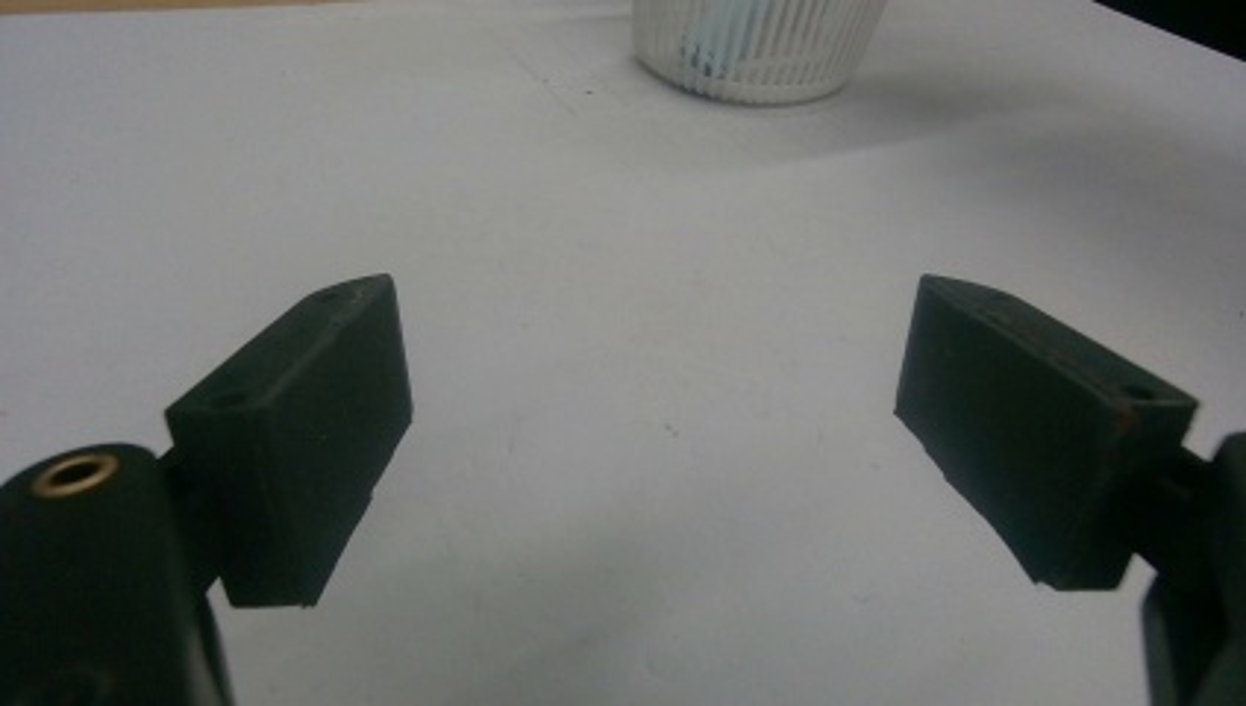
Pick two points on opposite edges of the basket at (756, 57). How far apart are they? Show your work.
Physical size ≈ 11.6 cm
Edges: (633, 52), (862, 52)
Apparent size = 862 - 633 = 229 px
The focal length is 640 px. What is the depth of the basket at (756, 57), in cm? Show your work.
Distance from the camera = focal length · physical size / apparent size = 640 · 11.6 / 229 = 32.4 cm
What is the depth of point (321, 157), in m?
0.241
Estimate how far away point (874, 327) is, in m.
0.214
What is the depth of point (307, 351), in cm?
7.5
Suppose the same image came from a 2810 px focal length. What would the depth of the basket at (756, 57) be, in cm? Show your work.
Distance from the camera = focal length · physical size / apparent size = 2810 · 11.6 / 229 = 142.3 cm
